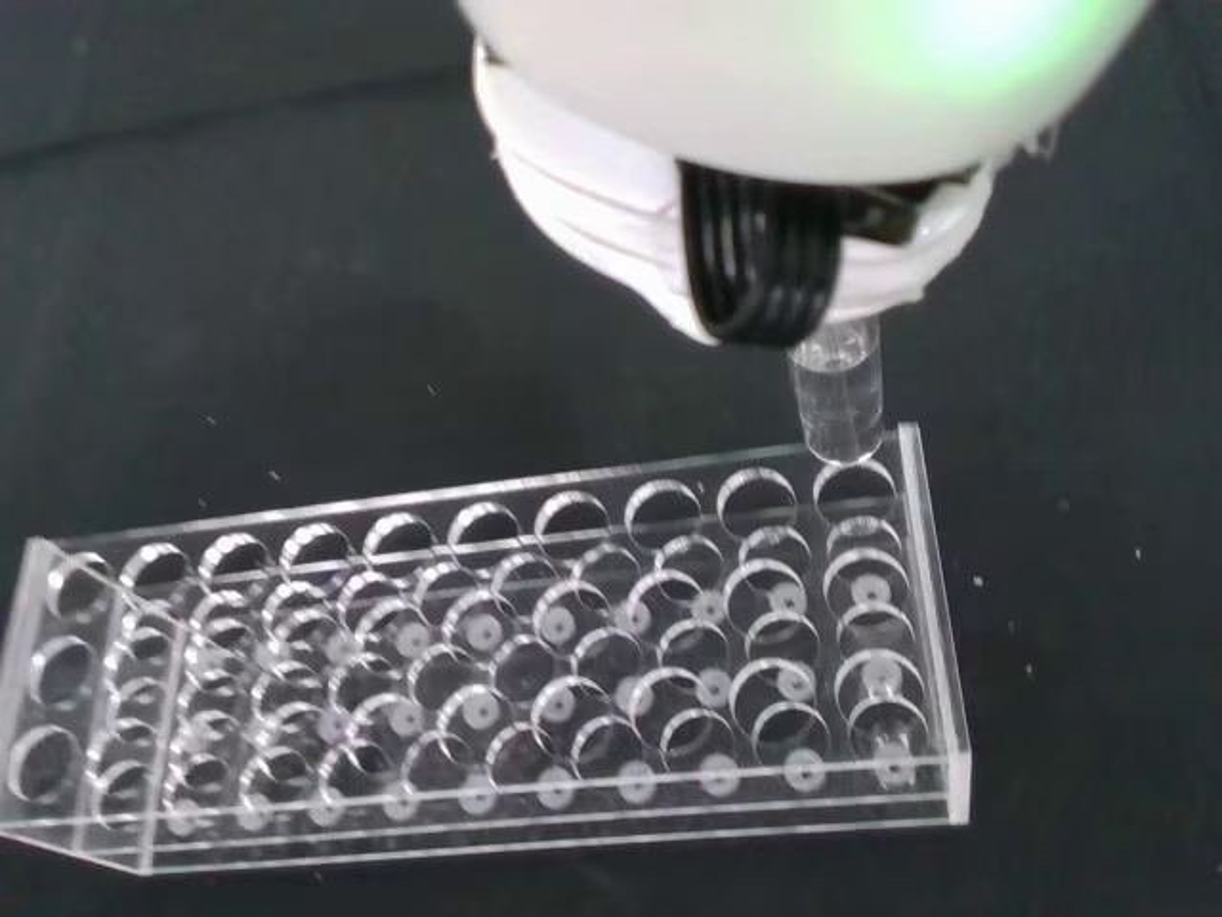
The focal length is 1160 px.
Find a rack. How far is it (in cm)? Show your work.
Pixel: (495, 658)
Endpoints: (466, 487), (489, 851)
Size in pixels = sqrt((489 - 466)^2 + (851 - 487)^2) = 365 px
True size: about 11.9 cm
Distance = focal length * true size / size in pixels = 1160 * 11.9 / 365 = 37.8 cm
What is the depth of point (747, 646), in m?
0.35
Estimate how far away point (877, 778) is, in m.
0.32
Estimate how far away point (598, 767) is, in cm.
34.2
